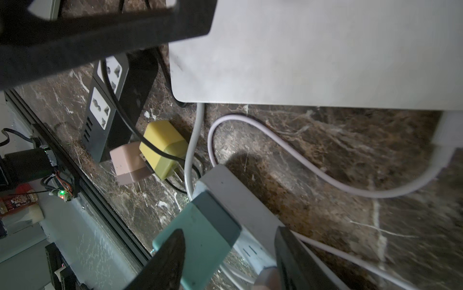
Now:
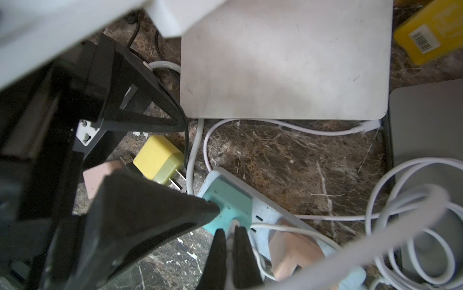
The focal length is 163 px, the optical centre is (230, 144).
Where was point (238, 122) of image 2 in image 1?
[246, 106]
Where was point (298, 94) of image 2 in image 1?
[344, 58]
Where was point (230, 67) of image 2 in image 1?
[228, 22]
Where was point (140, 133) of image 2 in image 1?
[150, 115]
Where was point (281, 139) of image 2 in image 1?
[309, 135]
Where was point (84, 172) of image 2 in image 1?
[110, 152]
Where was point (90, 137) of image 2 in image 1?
[105, 121]
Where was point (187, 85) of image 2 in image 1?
[176, 58]
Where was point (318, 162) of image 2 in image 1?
[372, 177]
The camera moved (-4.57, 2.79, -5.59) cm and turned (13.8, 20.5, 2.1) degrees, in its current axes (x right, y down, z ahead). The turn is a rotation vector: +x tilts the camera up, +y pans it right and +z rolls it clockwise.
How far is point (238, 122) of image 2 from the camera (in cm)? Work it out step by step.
In image 1: (246, 106)
Lens distortion: small
Corrected for the turn = (246, 106) rotated by (-13.8, -20.5, -2.1) degrees = (186, 146)
Parallax in x = 186 − 238 = -52 px
Pixels from centre = 186 − 230 = -44 px
Depth = (focal length × move right − pixels from centre × move ahead) ÷ parallax = (163 × (-4.57) − (-44) × (-5.59)) ÷ (-52) = (-744.91 − 245.96) ÷ (-52) = -990.87 ÷ (-52) = 19.1 cm
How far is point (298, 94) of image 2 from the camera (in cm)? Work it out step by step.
In image 1: (344, 58)
Lens distortion: small, but non-square pixels can throw off triangulation
Depth by eye ≈ 16.7 cm
